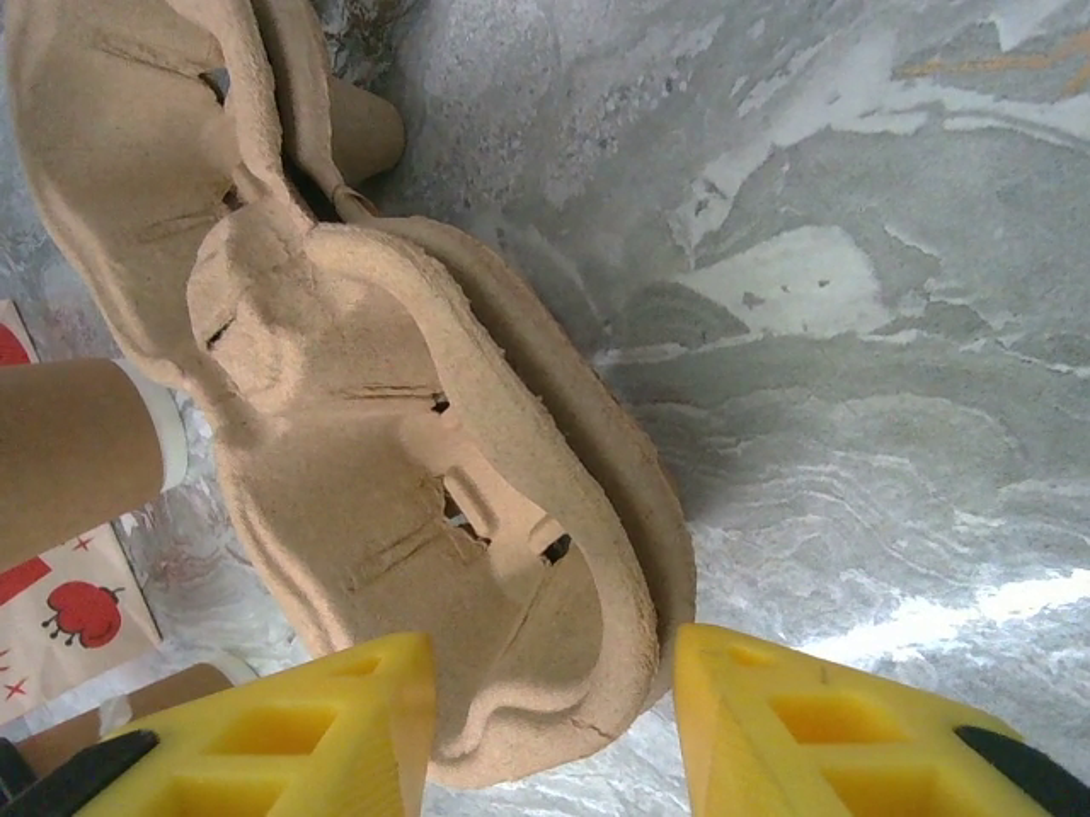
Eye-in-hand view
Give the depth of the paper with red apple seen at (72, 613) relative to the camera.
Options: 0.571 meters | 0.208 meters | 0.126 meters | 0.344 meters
0.344 meters
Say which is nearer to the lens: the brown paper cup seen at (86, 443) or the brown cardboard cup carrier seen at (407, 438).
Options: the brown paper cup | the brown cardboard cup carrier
the brown cardboard cup carrier
